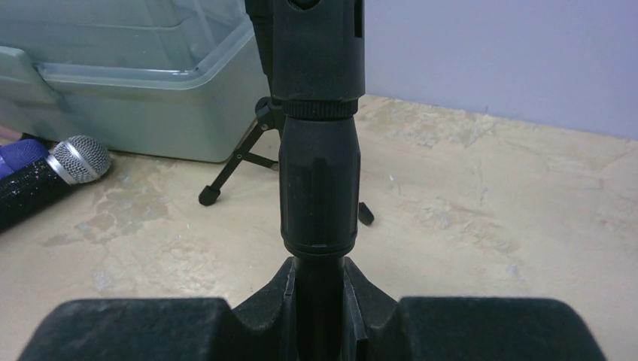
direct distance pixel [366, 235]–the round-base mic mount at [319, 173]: 211 mm.
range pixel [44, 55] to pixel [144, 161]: 134 mm.
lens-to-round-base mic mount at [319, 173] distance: 92 mm.
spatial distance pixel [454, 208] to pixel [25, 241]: 416 mm.
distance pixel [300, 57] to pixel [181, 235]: 268 mm.
